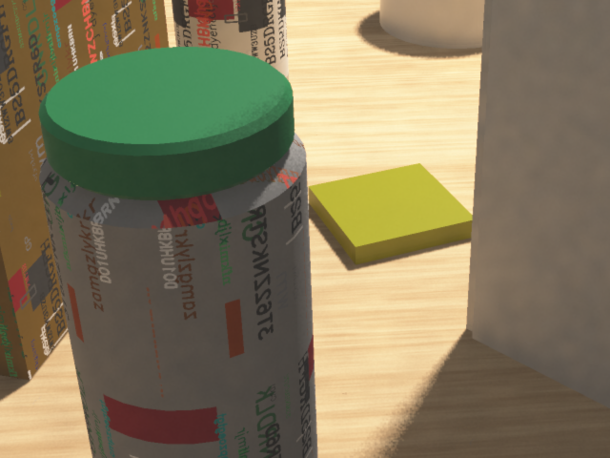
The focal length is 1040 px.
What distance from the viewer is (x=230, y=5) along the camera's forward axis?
569 millimetres

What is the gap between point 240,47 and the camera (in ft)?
1.911

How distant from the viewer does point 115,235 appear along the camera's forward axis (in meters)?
0.252

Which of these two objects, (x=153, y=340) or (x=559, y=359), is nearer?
(x=153, y=340)

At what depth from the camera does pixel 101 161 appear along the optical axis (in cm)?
24.5

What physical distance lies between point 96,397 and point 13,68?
0.139m

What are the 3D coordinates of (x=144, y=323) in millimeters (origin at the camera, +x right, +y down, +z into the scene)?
(-41, 24, 264)

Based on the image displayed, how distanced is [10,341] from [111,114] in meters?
0.171

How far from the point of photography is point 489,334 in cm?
41.3

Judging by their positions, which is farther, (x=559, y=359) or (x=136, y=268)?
(x=559, y=359)

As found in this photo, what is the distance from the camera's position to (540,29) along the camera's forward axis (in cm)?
33.8

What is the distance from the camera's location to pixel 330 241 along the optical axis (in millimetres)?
487

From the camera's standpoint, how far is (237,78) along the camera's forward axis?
0.274 meters

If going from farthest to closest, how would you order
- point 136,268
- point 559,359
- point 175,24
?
point 175,24
point 559,359
point 136,268

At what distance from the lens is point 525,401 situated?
387mm

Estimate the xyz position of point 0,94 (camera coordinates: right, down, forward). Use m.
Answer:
(-0.106, -0.046, 0.365)

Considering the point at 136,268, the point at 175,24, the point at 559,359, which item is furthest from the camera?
the point at 175,24

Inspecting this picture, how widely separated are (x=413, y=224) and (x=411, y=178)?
0.044 metres

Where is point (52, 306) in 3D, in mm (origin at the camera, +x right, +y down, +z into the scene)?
(-101, 31, 419)

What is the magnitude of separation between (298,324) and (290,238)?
3.0 cm

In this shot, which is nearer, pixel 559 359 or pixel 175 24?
pixel 559 359

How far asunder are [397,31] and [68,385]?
0.387 m

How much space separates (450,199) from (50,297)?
194mm
